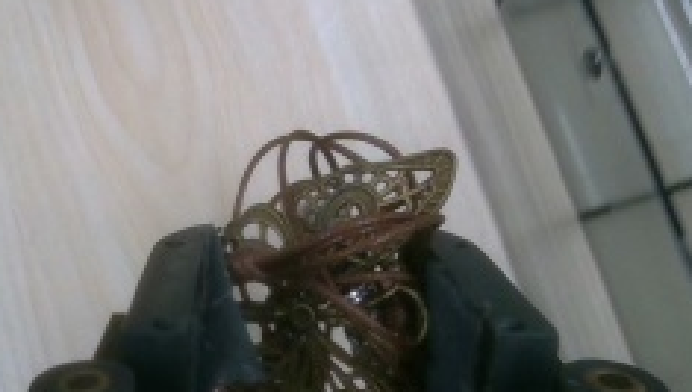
Work out how far pixel 125,98 is from the camera's viewpoint. Round it.
0.17 m.
From pixel 649,22, how far is pixel 27,296? Round it.
0.18 m.
Tell me: pixel 128,207 or pixel 649,22, which is nearer the camera?
Pixel 128,207.
How far is pixel 22,346 from where the picture was taken? Round it.
0.15 m.
the depth at pixel 27,296? Round it.
0.16 m.
Quick sanity check: pixel 484,157 more than 0.08 m out from the camera?
Yes.
Give the 3D distance separating pixel 496,98 and pixel 128,207. Round it.
0.10 m.
